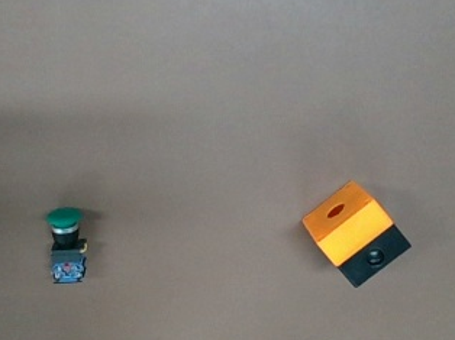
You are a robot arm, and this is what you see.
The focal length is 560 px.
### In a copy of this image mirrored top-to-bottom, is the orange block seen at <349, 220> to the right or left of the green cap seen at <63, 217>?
right

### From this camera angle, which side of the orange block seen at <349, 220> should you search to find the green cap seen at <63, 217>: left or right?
left

